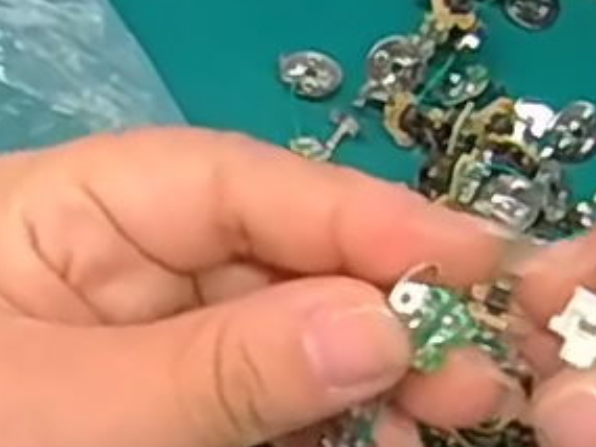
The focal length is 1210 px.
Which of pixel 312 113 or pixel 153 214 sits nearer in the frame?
pixel 153 214

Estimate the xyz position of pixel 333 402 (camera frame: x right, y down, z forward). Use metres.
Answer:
(0.005, 0.025, 0.171)

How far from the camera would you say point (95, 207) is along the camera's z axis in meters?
0.172

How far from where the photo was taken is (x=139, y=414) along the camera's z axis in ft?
0.540

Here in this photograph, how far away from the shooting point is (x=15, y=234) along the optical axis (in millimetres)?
171

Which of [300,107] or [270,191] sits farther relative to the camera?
[300,107]

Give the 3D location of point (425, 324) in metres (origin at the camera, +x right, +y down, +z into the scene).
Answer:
(0.018, 0.015, 0.175)

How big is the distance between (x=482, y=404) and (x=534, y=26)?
170 mm

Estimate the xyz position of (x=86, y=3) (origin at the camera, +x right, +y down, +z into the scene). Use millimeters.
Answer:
(-48, -50, 276)

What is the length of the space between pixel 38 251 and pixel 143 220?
0.016 meters

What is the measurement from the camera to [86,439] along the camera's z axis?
0.162 m

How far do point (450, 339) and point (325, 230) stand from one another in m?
0.025

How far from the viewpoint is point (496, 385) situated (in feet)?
0.579

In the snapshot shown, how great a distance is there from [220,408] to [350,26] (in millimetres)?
170

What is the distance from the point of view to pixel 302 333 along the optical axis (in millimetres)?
169

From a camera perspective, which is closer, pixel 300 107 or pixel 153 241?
pixel 153 241

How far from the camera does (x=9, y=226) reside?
0.171 meters

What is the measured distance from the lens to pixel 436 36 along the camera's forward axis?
311 millimetres

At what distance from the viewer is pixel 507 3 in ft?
1.059

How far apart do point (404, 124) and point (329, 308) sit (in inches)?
5.57
